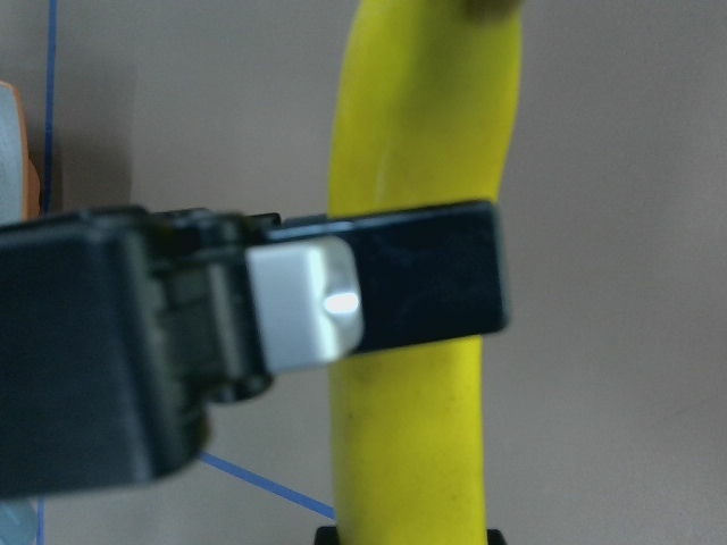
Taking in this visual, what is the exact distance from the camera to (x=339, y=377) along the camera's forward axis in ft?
0.413

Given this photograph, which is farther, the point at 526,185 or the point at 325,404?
the point at 325,404

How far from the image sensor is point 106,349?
0.241 ft

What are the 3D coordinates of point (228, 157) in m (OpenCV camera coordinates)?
(-0.106, -0.089, 0.412)

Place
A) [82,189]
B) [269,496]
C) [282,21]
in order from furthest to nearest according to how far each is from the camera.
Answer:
[82,189]
[269,496]
[282,21]

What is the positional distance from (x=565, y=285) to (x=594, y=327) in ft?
0.101

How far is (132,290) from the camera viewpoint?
0.244ft

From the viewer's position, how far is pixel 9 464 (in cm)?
7.4

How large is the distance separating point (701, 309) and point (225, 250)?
30.0cm

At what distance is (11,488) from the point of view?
74mm

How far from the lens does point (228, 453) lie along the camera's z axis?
45.2 cm

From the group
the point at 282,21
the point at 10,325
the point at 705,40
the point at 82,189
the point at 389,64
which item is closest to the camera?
the point at 10,325

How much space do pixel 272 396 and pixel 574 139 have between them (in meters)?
0.293

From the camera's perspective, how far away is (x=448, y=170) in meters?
0.117

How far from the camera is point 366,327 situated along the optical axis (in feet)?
0.313

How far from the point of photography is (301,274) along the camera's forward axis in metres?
0.089

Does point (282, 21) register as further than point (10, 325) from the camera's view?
Yes

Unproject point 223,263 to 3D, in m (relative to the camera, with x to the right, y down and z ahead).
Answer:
(-0.023, -0.001, 0.087)

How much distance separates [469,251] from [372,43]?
0.052 meters

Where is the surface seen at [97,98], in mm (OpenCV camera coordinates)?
(-235, -152, 461)

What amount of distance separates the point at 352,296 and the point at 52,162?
508 millimetres

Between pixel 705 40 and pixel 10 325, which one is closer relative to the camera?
pixel 10 325

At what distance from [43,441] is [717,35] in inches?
13.48
